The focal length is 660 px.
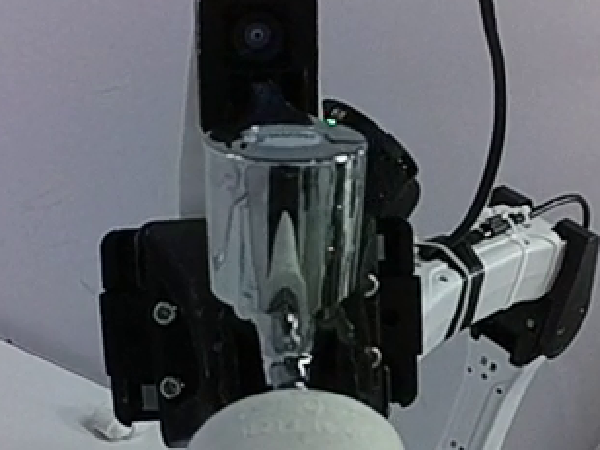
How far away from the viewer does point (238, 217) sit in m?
0.110

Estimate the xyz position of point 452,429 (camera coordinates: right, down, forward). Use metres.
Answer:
(0.144, 0.190, 0.589)

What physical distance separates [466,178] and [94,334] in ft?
1.755

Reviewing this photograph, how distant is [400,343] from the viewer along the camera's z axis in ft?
0.717

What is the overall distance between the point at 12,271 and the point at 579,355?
30.84 inches

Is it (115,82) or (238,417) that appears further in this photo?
(115,82)

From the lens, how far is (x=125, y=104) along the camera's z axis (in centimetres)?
80.2

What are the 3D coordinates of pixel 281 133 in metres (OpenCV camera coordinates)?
(-0.003, -0.017, 0.120)

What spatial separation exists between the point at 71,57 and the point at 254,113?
687 millimetres

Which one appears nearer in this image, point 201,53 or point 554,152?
point 201,53

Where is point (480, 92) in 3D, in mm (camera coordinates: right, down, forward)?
(209, -157, 748)

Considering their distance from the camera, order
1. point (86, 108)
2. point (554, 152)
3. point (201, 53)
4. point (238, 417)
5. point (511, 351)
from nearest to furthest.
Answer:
point (238, 417)
point (201, 53)
point (511, 351)
point (554, 152)
point (86, 108)

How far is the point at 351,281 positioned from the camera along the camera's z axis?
12.6 cm

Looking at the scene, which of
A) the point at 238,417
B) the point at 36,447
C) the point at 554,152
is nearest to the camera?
the point at 238,417

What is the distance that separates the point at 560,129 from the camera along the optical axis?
0.745 metres

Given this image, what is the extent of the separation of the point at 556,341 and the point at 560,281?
0.056 metres

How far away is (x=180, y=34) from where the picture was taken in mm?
773

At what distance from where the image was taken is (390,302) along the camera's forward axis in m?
0.216

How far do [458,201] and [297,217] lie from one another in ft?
2.289

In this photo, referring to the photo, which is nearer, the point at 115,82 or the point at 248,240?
the point at 248,240

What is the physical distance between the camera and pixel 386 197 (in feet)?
0.956

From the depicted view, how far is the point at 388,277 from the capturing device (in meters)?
0.216
